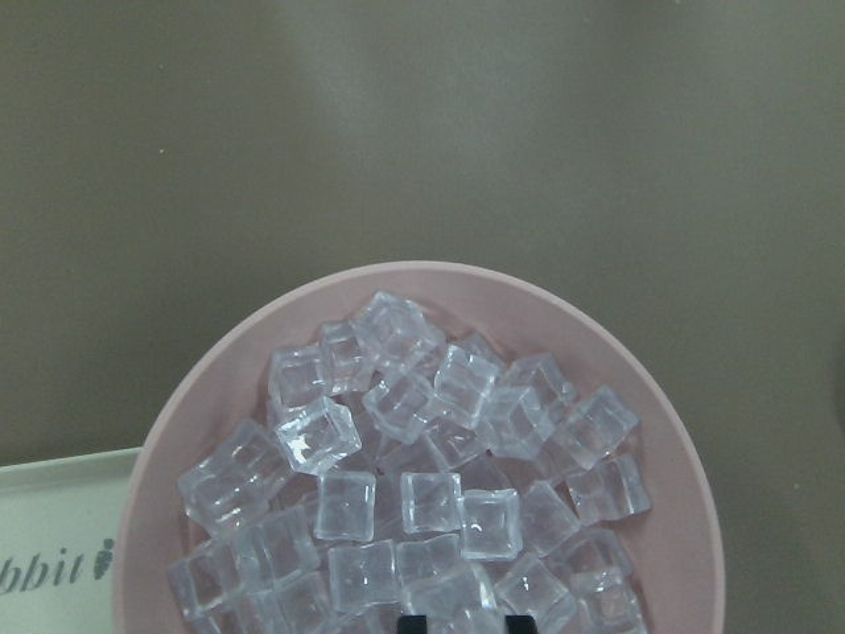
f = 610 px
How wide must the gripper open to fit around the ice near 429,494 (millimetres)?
about 21 millimetres
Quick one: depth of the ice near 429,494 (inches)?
about 9.4 inches
